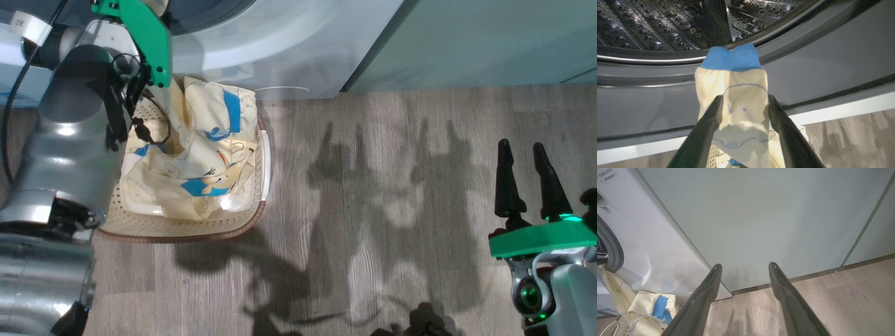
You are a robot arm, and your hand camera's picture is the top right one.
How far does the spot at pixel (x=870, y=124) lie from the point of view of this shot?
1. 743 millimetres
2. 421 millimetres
2. 421 millimetres
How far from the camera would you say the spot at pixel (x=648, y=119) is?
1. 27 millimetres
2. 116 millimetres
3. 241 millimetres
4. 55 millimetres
2. 116 millimetres
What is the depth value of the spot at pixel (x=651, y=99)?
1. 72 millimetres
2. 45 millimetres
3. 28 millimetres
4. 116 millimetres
4. 116 millimetres
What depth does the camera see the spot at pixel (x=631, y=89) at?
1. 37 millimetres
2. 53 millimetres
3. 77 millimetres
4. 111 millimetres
4. 111 millimetres
